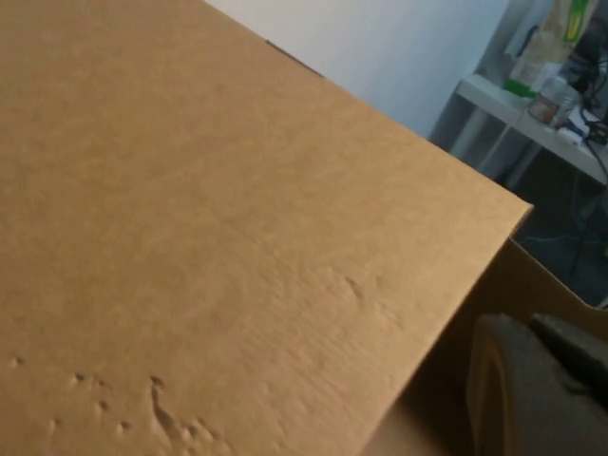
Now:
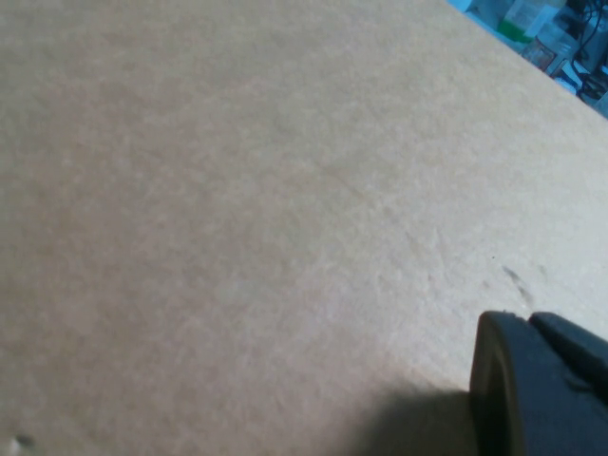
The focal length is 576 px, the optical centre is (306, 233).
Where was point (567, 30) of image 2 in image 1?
[573, 83]
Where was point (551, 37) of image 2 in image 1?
[553, 91]
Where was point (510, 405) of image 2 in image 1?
on the gripper
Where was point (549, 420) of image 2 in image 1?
on the gripper
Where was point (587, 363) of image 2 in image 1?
on the gripper
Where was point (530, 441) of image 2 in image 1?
on the gripper
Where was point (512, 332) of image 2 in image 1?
on the gripper
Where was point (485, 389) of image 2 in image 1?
on the gripper
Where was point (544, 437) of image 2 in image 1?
on the gripper
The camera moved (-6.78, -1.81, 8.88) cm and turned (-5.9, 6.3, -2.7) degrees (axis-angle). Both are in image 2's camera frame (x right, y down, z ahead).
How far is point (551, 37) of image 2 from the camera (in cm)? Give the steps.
Match in image 1: (553, 91)
Lens distortion: small
With the camera's turn undone = (553, 91) rotated by (5.9, -6.3, 2.7) degrees = (495, 44)
Disparity in x = 495 - 551 = -56 px
Pixels from centre = 495 - 306 = 189 px
Depth = (focal length · move right - pixels from centre · move ahead) / disparity = (576 · (-6.78) - 189 · 8.88) / (-56) = (-3905.28 - 1678.32) / (-56) = -5583.6 / (-56) = 99.7 cm
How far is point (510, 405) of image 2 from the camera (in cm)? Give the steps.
Match in image 1: it moves with the camera, so can't triangulate
Estimated depth ≈ 8.2 cm
